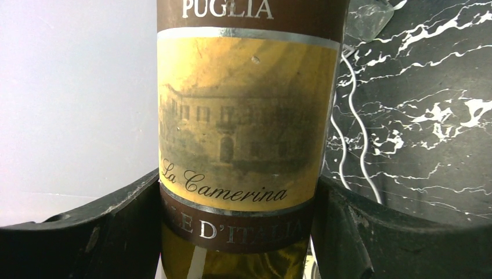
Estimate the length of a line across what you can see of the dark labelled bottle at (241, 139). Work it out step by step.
Physical size ≈ 6.1 cm
Edges: (159, 139), (324, 139)
Size in the image = 324 - 159 = 165 px
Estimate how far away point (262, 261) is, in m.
0.091
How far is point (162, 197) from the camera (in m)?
0.102
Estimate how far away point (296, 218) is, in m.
0.092
